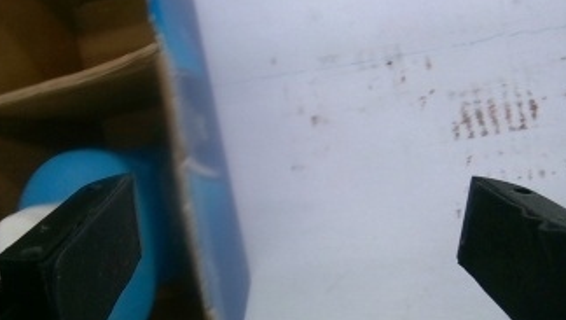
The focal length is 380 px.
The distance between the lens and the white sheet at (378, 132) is 0.318 m.
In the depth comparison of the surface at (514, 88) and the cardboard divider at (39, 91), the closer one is the cardboard divider at (39, 91).
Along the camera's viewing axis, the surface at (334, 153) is 0.317 m out.
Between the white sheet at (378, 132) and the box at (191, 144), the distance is 0.195 m.
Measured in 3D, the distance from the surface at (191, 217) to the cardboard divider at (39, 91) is 0.079 m.
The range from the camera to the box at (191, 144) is 0.164 m.
